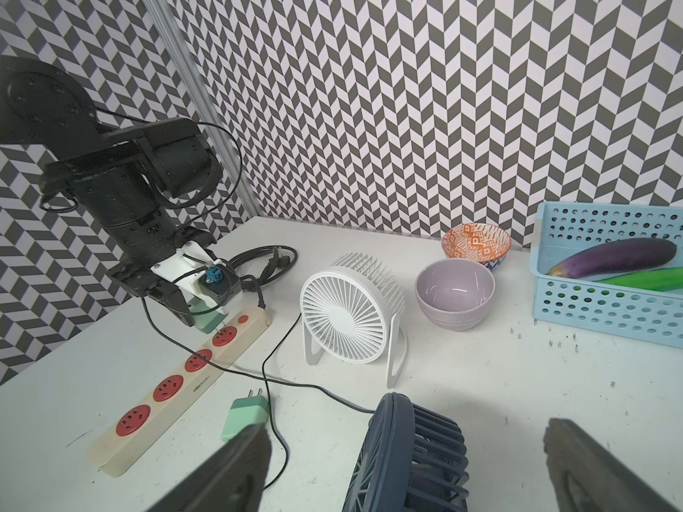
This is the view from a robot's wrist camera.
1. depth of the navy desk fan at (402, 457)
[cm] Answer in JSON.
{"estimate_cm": 17.2}
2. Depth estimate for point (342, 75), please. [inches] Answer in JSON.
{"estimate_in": 21.5}
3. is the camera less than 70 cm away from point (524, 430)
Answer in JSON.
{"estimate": true}
